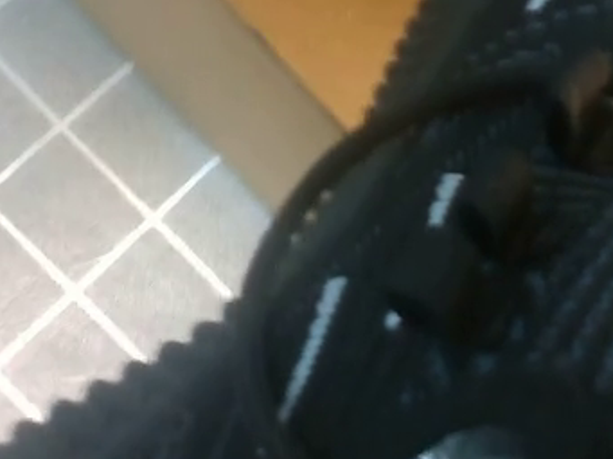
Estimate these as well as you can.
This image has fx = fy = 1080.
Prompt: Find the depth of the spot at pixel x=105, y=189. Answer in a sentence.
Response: As far as I can tell, the spot at pixel x=105, y=189 is 402 millimeters from the camera.

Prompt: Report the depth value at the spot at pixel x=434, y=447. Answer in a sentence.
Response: From the lens, the spot at pixel x=434, y=447 is about 119 millimeters away.

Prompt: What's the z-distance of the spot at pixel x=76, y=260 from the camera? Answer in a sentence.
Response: As far as I can tell, the spot at pixel x=76, y=260 is 396 millimeters from the camera.

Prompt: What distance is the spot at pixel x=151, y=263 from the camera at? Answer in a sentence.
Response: The range from the camera to the spot at pixel x=151, y=263 is 400 millimeters.

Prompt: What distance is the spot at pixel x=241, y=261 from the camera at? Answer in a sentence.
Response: The camera sees the spot at pixel x=241, y=261 at a depth of 407 millimeters.

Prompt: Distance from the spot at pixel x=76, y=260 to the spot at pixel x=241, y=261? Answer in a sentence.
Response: Measured point to point, the spot at pixel x=241, y=261 and the spot at pixel x=76, y=260 are 60 millimeters apart.

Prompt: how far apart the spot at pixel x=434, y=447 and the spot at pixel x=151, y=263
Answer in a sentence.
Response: The real-world distance between the spot at pixel x=434, y=447 and the spot at pixel x=151, y=263 is approximately 290 millimeters.

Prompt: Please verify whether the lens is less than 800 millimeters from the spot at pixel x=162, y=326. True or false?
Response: true

